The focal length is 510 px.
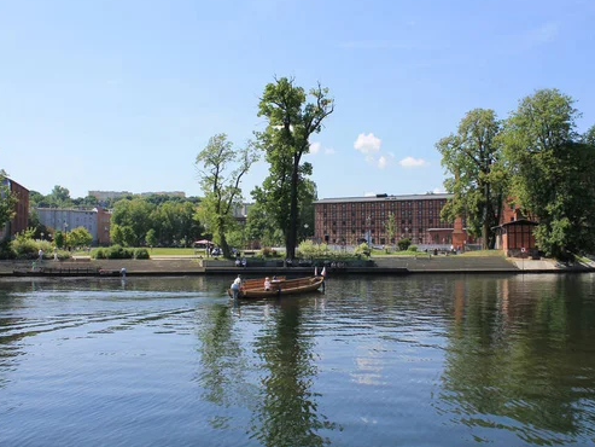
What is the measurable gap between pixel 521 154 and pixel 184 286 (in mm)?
42685

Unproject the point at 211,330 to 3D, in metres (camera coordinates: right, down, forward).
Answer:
(-3.78, 4.71, 22.82)

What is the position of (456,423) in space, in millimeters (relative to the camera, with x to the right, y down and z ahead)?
(3441, 4314, 11036)

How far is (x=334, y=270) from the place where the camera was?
191ft

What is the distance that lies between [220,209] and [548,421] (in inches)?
2191

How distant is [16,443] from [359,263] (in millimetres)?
51615

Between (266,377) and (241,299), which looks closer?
(266,377)

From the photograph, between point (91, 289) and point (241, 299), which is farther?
point (91, 289)

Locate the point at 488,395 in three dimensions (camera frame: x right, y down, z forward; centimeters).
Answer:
(479, 432, 1282)

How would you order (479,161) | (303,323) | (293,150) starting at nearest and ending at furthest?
(303,323), (293,150), (479,161)

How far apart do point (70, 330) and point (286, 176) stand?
41519 millimetres

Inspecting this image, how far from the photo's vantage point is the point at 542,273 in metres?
58.0

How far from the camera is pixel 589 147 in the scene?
60.2 metres

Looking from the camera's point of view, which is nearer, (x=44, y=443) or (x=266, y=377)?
(x=44, y=443)

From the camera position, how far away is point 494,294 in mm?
36724

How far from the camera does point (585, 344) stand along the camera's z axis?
18.7 meters

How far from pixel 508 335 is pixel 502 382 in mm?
7374

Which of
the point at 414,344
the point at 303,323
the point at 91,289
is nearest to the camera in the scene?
the point at 414,344

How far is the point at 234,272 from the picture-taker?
57126 millimetres

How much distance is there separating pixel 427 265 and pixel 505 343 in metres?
43.1

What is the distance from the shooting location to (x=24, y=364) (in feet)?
55.6

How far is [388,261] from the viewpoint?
6306 cm

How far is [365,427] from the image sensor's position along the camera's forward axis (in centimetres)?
1091
